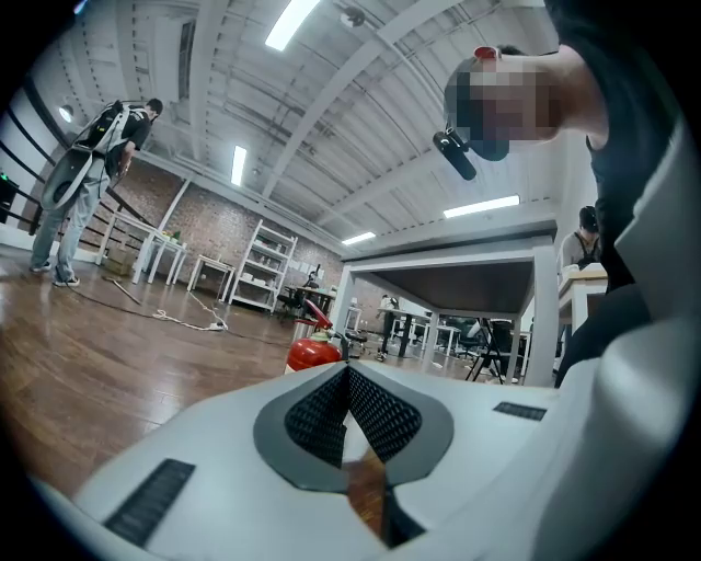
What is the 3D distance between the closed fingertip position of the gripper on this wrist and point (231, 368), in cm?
107.4

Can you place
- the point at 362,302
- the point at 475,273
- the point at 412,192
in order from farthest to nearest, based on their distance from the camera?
the point at 362,302, the point at 412,192, the point at 475,273

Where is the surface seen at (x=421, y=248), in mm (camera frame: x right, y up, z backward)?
(238, 93, -500)

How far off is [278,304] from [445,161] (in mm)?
4747

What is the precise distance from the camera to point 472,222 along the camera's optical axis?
119.09 inches

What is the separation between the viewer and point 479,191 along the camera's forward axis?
237.2cm

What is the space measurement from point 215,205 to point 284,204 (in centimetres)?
193.7

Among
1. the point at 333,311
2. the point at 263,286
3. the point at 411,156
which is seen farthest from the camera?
the point at 263,286

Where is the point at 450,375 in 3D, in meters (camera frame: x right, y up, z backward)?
(1.443, -1.371, -1.878)

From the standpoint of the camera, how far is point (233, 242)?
3757 mm

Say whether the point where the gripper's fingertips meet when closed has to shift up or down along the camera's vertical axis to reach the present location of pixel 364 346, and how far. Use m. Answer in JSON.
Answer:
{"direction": "down", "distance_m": 1.105}

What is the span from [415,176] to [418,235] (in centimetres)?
195.9

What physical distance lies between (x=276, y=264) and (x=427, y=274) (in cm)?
439.2

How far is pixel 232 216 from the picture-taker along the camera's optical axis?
372.8cm

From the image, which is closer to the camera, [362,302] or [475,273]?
[475,273]

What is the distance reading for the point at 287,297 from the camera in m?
3.54

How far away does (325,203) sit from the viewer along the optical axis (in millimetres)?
4151

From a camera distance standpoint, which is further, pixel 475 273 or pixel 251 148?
pixel 251 148

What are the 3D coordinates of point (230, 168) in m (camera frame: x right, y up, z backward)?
(-2.981, 2.794, -3.239)

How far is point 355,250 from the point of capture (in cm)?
599.7

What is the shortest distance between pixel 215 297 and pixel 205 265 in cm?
83.4

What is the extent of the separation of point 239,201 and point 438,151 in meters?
4.66

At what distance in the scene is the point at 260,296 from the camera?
420.2cm

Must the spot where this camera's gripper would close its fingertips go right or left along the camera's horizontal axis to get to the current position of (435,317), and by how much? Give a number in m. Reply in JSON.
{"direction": "right", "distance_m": 0.851}

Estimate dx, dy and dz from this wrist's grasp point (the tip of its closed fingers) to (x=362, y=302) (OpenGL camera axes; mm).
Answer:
(586, -986, -6429)

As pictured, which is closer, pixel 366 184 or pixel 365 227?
pixel 366 184

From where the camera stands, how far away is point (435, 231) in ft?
12.13
